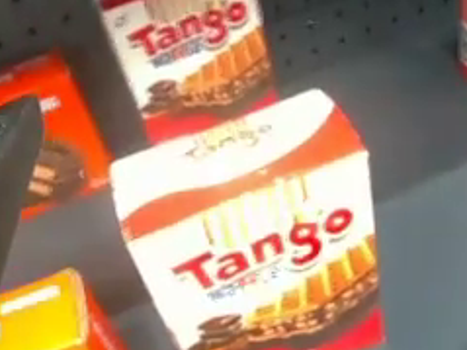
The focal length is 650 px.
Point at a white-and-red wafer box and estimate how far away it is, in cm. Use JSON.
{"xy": [243, 200], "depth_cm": 24.3}
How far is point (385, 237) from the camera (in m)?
0.392
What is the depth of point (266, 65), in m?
0.462
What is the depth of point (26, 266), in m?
0.440
